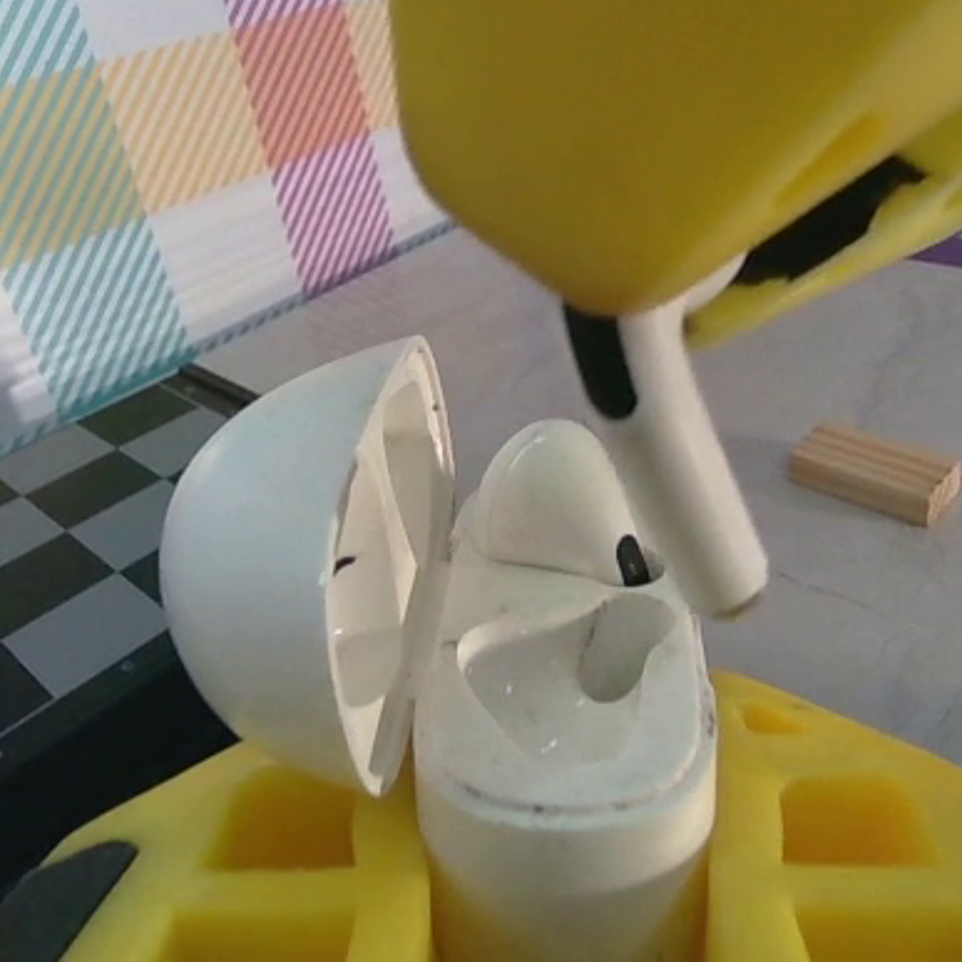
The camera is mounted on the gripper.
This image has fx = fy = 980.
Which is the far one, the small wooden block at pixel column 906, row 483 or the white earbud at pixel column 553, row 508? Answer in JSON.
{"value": "small wooden block"}
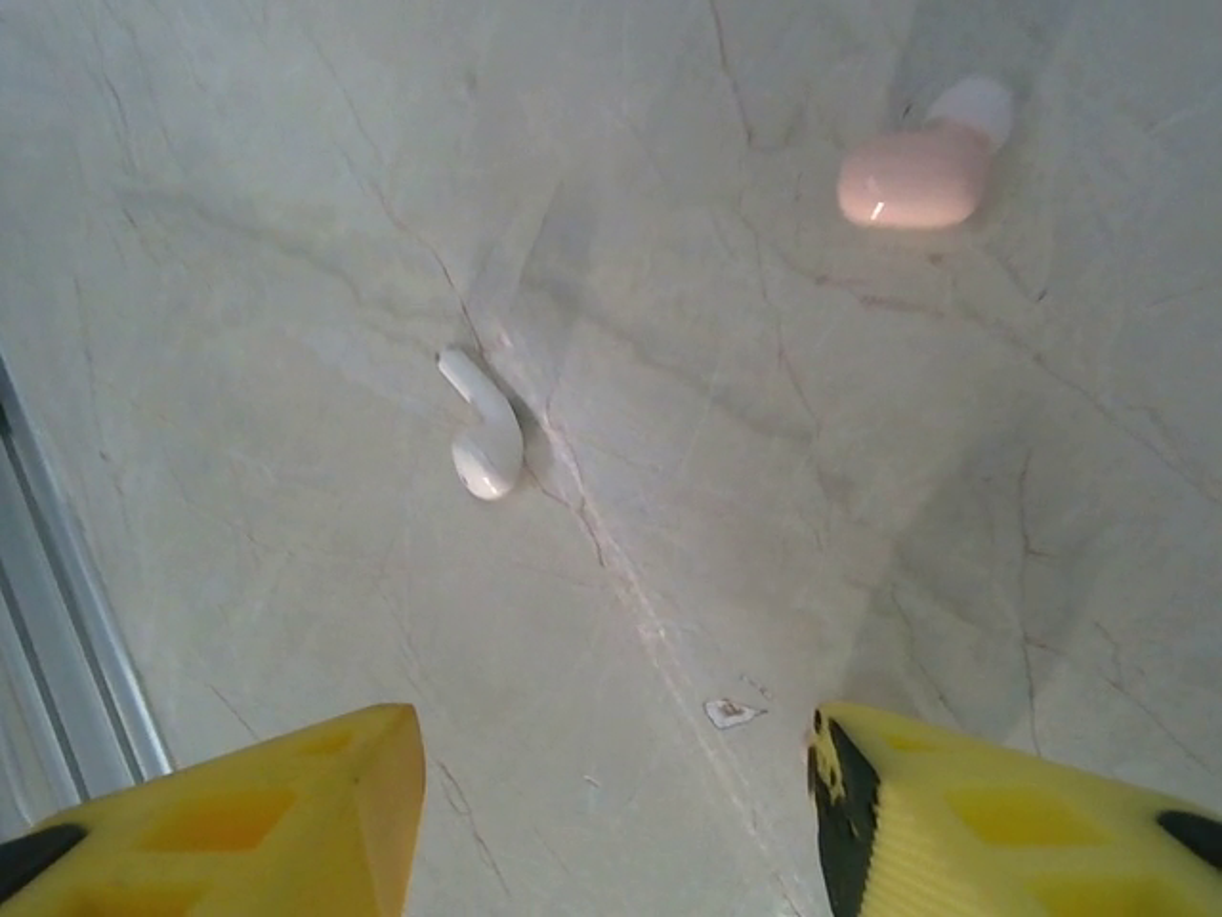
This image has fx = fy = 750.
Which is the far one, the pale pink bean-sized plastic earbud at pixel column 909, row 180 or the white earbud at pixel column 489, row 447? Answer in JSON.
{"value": "white earbud"}
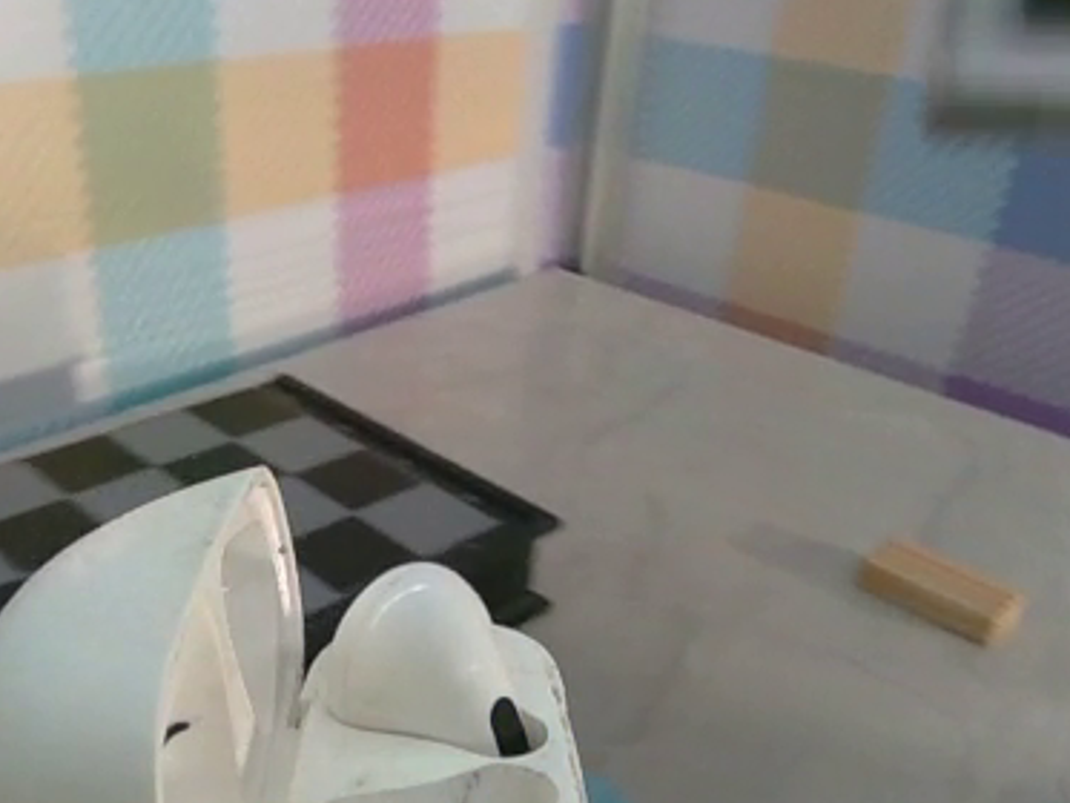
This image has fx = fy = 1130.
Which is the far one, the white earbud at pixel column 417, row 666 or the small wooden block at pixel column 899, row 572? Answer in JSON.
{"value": "small wooden block"}
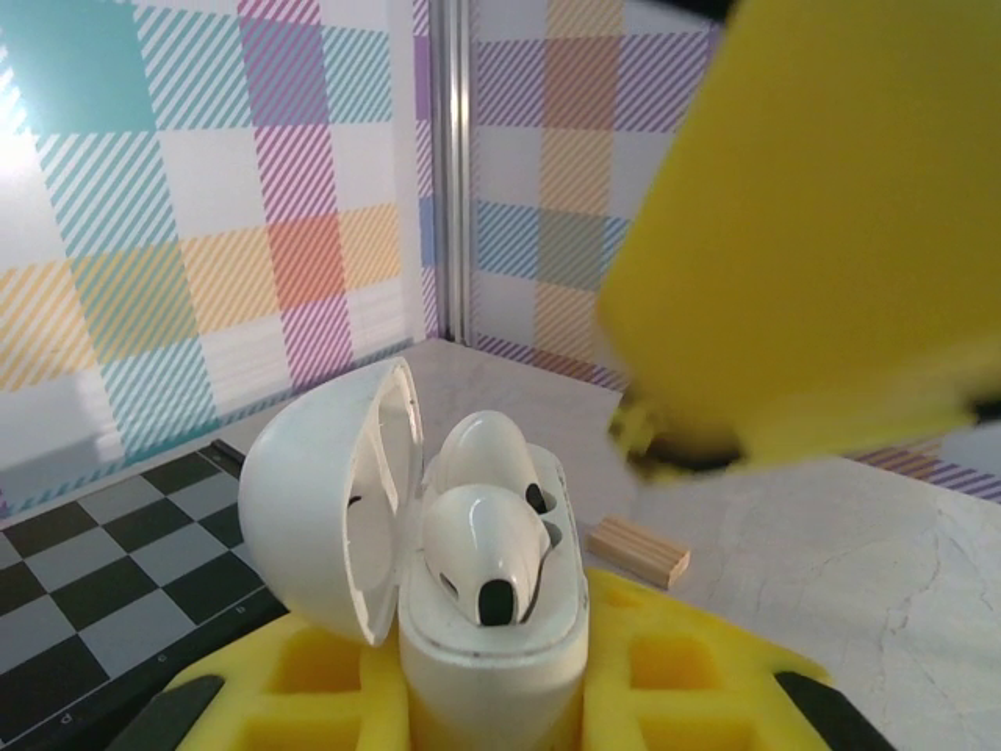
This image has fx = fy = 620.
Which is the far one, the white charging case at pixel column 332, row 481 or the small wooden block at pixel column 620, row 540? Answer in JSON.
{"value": "small wooden block"}
